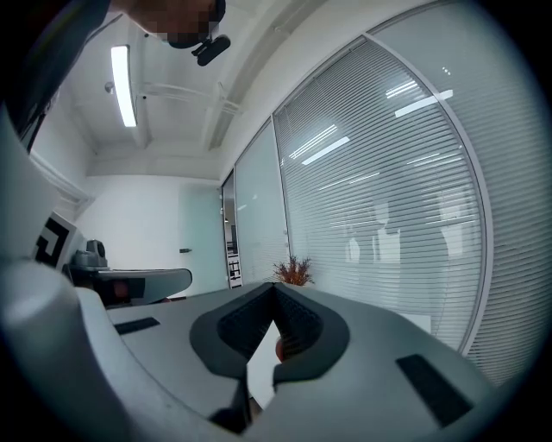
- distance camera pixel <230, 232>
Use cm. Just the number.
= 267
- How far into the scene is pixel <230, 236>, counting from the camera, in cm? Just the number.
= 265
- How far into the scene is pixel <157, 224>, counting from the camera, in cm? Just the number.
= 192
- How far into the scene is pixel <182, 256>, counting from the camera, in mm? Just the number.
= 2064
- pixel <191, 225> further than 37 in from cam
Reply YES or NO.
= YES.
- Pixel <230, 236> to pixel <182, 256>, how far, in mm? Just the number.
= 1030
